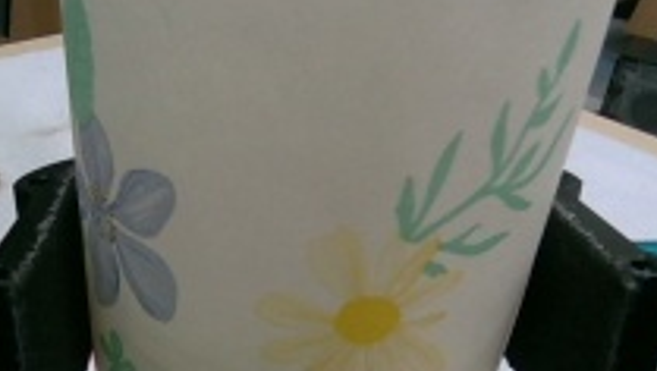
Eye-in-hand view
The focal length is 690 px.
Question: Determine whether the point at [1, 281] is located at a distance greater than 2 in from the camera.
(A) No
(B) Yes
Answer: B

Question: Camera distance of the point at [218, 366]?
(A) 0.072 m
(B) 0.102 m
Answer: A

